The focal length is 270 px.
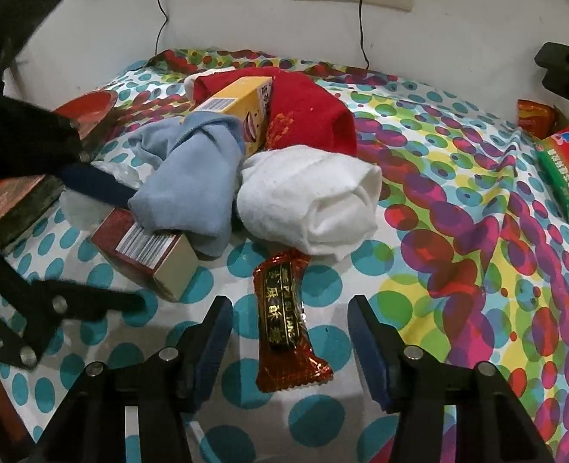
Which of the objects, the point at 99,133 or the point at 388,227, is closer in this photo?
the point at 388,227

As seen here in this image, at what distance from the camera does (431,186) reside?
0.178 metres

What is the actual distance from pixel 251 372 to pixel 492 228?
6.23 inches

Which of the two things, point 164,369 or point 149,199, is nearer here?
point 164,369

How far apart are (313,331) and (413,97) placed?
1.019 feet

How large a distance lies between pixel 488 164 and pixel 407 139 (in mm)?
89

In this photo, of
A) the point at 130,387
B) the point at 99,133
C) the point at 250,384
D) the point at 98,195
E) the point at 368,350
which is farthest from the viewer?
the point at 99,133

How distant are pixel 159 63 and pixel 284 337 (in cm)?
53.0

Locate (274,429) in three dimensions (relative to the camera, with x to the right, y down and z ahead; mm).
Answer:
(-5, 85, 91)

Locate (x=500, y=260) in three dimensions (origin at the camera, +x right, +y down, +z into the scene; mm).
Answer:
(145, 19, 133)

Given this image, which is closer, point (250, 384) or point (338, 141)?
point (250, 384)

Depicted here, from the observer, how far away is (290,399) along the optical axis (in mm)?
100

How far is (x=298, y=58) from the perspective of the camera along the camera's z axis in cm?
35.3

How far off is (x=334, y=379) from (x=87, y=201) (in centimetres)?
19.1

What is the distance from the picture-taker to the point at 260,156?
0.142 metres

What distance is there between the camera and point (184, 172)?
5.04 inches

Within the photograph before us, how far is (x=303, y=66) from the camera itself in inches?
13.41

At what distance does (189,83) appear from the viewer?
0.866 ft

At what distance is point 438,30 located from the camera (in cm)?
23.2

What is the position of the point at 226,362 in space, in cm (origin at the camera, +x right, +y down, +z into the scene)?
(-2.8, 6.2, 11.2)

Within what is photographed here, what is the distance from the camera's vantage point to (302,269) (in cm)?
13.0

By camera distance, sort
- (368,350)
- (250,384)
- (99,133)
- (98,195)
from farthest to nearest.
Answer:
1. (99,133)
2. (98,195)
3. (250,384)
4. (368,350)

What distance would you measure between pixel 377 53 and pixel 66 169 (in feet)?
1.271
